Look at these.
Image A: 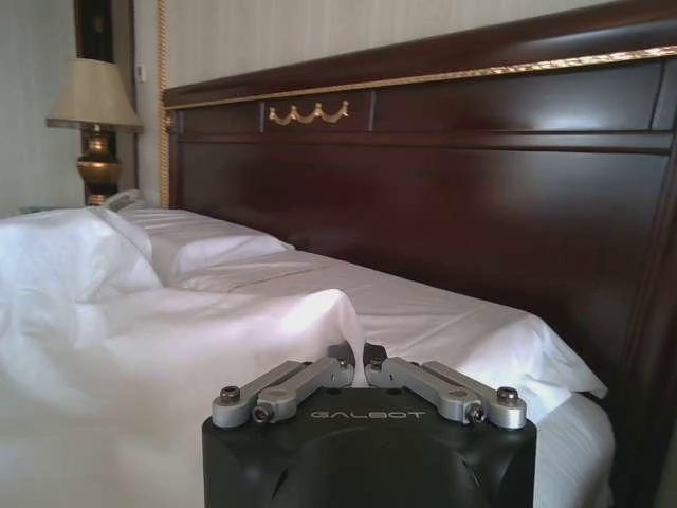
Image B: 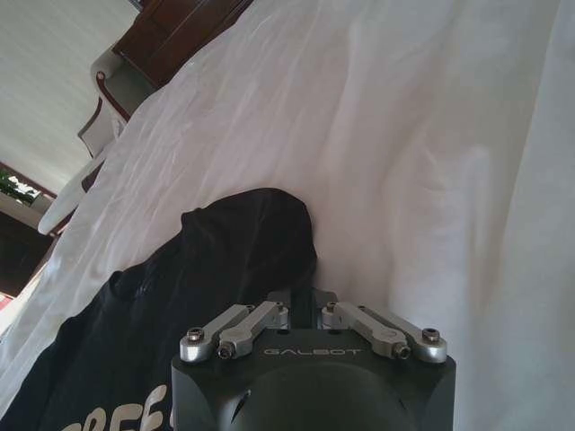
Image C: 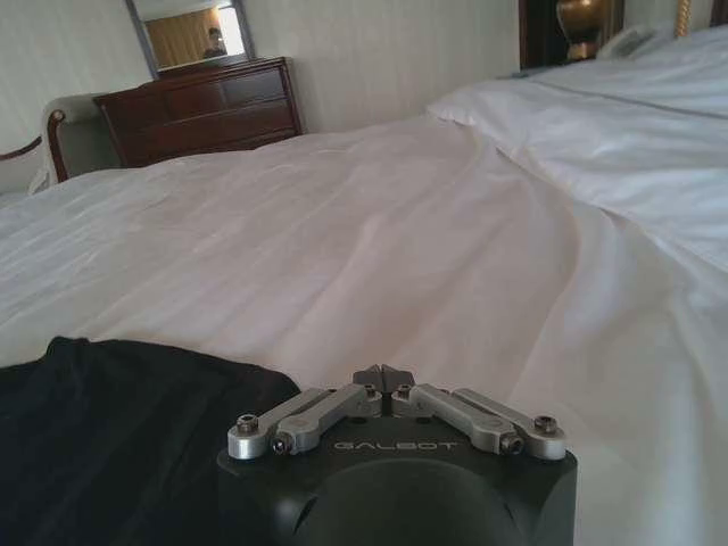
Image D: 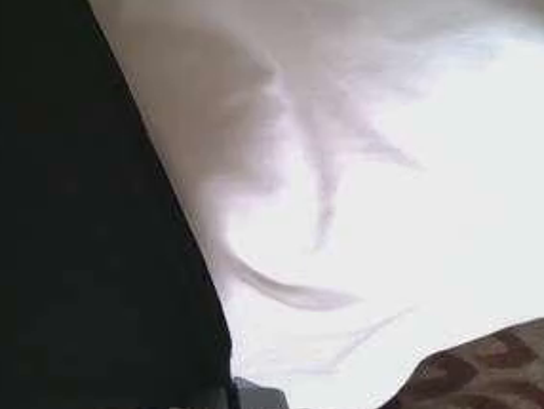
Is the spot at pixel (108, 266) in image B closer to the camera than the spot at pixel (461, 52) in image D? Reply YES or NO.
NO.

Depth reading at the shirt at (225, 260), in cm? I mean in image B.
35.6 cm.

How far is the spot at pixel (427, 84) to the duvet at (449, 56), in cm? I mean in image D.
1.2 cm.

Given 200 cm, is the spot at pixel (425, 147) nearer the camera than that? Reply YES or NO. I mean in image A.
YES.

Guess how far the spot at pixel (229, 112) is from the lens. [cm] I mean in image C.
265.5 cm.

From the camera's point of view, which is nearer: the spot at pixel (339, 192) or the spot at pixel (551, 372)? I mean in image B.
The spot at pixel (551, 372).

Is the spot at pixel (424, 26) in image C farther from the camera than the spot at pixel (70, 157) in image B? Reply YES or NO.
NO.

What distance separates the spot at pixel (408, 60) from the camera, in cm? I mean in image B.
34.6 cm.

